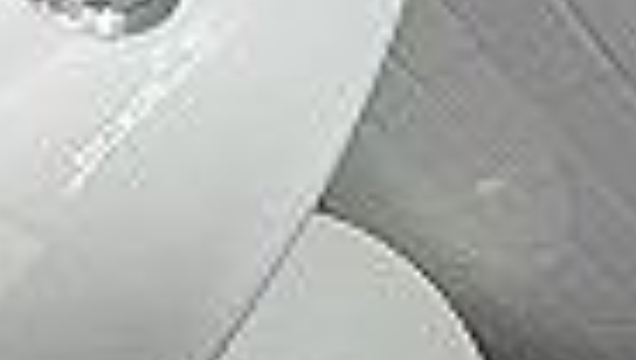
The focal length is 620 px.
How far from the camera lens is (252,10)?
25.7 cm

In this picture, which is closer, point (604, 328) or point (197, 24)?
point (197, 24)

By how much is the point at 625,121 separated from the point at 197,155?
38.5cm

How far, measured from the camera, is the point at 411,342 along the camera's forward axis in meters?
0.701

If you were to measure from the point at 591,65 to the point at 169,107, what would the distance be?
35.4 cm

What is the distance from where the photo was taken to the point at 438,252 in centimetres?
74.4

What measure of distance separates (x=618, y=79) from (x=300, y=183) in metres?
0.322

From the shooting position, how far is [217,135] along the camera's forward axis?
0.770 feet

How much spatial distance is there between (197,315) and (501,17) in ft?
1.160

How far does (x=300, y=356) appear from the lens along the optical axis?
62.1 centimetres

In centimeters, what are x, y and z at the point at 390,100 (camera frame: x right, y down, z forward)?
(6.9, -7.5, 58.2)

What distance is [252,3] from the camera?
25.8cm

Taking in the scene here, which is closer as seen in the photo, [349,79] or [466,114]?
[349,79]

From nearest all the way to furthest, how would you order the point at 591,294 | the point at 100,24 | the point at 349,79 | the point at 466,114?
1. the point at 100,24
2. the point at 349,79
3. the point at 466,114
4. the point at 591,294

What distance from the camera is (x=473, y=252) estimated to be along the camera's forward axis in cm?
71.2

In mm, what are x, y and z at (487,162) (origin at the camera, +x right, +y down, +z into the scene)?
(164, -17, 586)

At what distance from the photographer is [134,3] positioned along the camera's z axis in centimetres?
23.2

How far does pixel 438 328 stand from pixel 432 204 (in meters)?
0.162

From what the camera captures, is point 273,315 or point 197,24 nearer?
point 197,24

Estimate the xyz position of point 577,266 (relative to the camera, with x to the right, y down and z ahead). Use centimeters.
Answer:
(28.0, 9.4, 64.3)

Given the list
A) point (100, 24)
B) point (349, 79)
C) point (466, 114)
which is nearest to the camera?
point (100, 24)

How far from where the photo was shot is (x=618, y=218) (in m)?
0.560

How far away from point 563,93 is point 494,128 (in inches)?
3.05
